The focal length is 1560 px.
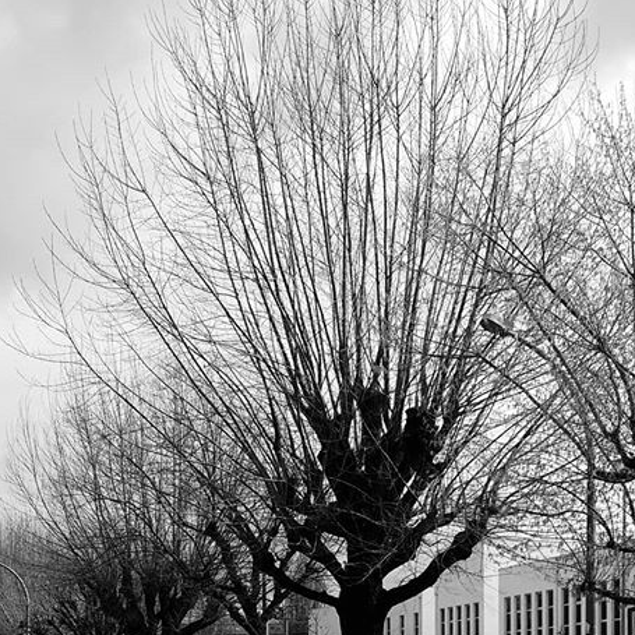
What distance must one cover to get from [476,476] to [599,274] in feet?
16.9

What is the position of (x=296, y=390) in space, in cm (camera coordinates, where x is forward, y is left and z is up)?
(2648, 36, -123)

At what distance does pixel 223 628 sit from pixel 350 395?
46959 mm

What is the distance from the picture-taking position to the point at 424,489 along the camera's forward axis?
26988 mm

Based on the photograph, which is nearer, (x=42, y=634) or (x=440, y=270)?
(x=440, y=270)

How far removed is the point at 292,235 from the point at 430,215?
2835mm

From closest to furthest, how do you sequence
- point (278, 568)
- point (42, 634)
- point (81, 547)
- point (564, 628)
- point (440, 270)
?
point (440, 270) < point (278, 568) < point (81, 547) < point (564, 628) < point (42, 634)

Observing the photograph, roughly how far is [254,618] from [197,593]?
310 inches

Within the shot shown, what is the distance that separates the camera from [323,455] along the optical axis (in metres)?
27.4

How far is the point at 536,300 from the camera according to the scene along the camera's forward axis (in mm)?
21036

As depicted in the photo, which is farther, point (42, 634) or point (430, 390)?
point (42, 634)

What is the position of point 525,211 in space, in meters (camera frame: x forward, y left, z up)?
(24.51, -3.25, 1.66)

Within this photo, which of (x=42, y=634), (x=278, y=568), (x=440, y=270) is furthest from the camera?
(x=42, y=634)

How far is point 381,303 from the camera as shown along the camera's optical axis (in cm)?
2570

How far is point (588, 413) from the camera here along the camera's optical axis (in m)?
21.2

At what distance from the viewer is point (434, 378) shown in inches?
1038

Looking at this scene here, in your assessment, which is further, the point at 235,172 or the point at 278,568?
the point at 278,568

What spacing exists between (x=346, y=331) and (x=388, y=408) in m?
1.56

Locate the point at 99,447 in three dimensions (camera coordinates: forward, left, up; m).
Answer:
(43.04, 6.02, -3.59)

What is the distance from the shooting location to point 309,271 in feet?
86.5

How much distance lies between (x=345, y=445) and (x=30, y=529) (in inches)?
1526

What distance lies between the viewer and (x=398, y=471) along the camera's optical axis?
26410 mm

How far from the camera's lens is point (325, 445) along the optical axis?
27073 mm
